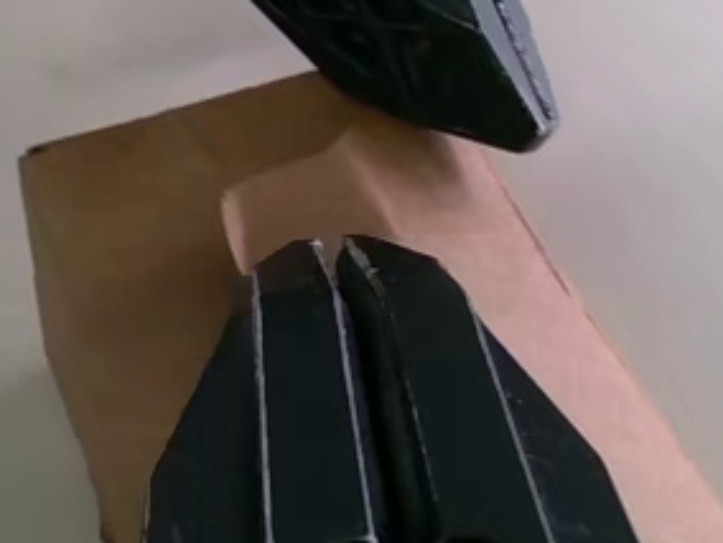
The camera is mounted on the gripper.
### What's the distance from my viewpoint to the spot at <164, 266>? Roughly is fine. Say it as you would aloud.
twelve centimetres

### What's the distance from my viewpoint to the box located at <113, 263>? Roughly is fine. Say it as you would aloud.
twelve centimetres

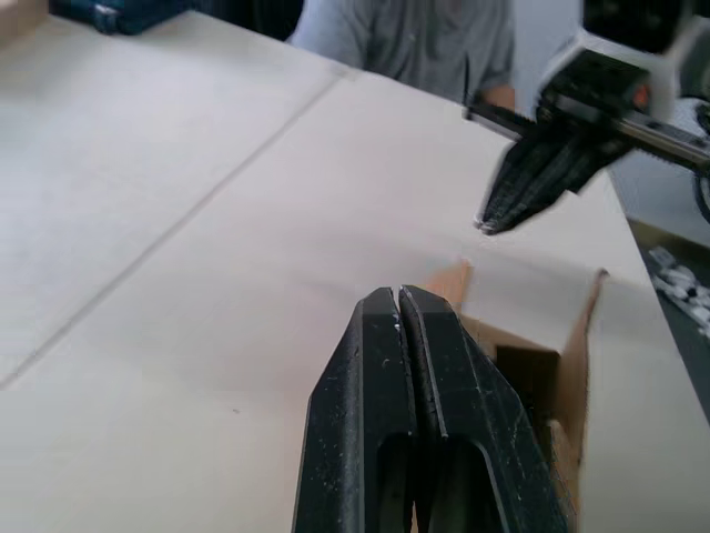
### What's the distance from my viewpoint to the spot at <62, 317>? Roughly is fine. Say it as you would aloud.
twenty-two centimetres

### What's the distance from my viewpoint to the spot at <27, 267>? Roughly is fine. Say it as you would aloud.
twenty-three centimetres

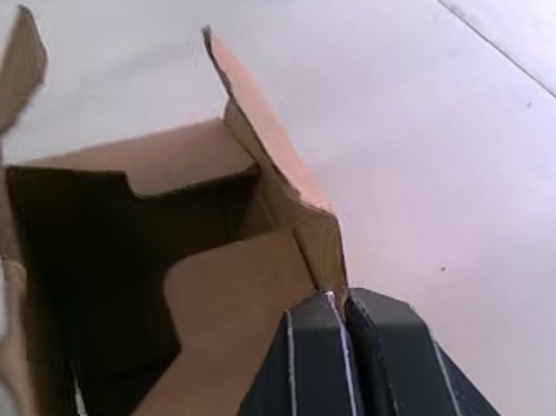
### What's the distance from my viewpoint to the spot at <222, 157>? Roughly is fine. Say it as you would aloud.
seventeen centimetres

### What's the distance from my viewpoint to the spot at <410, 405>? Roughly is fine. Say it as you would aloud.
six centimetres

